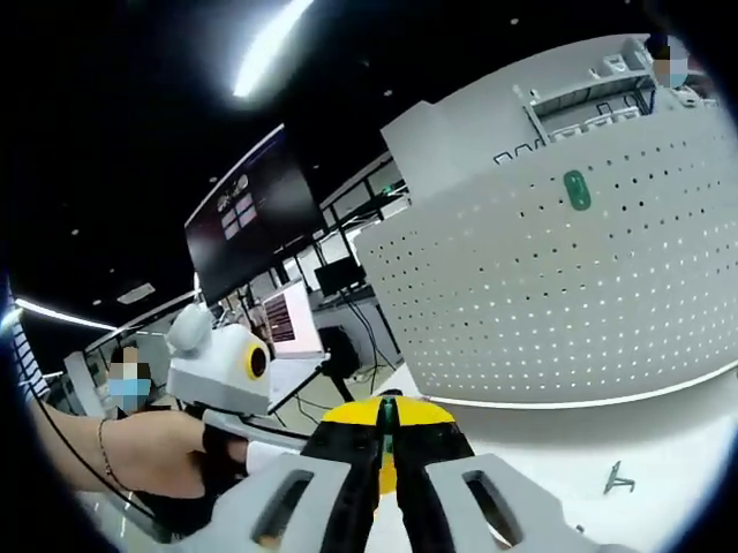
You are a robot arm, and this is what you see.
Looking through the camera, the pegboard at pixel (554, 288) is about 0.25 metres away.
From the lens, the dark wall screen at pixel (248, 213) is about 0.60 metres away.
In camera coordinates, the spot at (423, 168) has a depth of 2.63 metres.
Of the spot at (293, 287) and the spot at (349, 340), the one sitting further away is the spot at (349, 340).
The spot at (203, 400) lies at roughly 0.11 metres from the camera.
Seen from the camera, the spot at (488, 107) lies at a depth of 1.99 metres.
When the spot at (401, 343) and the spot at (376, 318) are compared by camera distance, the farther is the spot at (376, 318).
